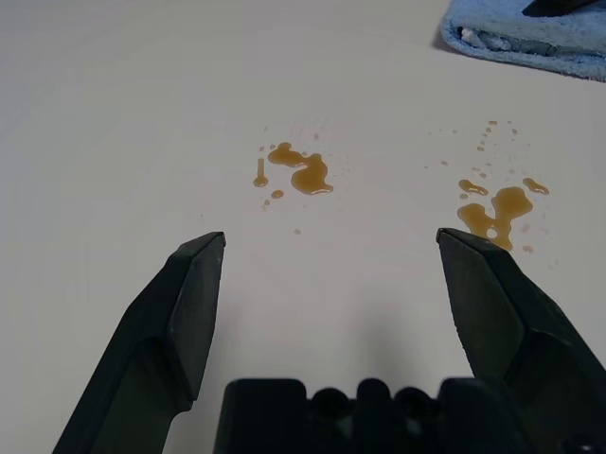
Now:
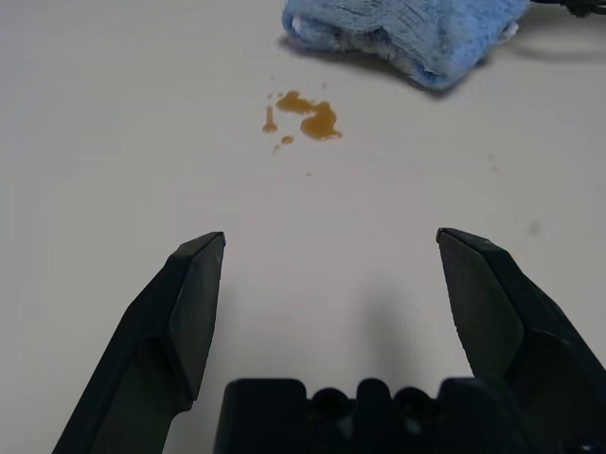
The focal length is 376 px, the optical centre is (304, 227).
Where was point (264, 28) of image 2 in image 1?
[260, 79]
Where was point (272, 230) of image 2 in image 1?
[257, 291]
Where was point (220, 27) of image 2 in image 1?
[216, 78]
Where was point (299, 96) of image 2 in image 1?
[291, 148]
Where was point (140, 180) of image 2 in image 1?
[127, 236]
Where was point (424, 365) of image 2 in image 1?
hidden
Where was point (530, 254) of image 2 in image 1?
hidden
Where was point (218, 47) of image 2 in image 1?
[213, 98]
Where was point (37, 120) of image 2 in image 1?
[31, 173]
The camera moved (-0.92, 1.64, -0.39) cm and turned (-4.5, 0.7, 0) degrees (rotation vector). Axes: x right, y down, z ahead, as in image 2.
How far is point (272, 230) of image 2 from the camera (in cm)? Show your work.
In image 1: (257, 291)
Lens distortion: small
With the camera's turn undone = (257, 291) rotated by (4.5, -0.7, 0) degrees = (253, 261)
Disparity in y = 261 - 230 = 31 px
Pixels from centre = 261 - 227 = 34 px
Depth = (focal length × move down - pixels from centre × move ahead) / disparity = (376 × 1.64 - 34 × (-0.39)) / 31 = (616.64 - (-13.26)) / 31 = 629.9 / 31 = 20.3 cm
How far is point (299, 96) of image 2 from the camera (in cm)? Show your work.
In image 1: (291, 148)
Lens distortion: small
With the camera's turn undone = (291, 148) rotated by (4.5, -0.7, 0) degrees = (286, 117)
Disparity in y = 117 - 96 = 21 px
Pixels from centre = 117 - 227 = -110 px
Depth = (focal length × move down - pixels from centre × move ahead) / disparity = (376 × 1.64 - (-110) × (-0.39)) / 21 = (616.64 - 42.9) / 21 = 573.74 / 21 = 27.3 cm
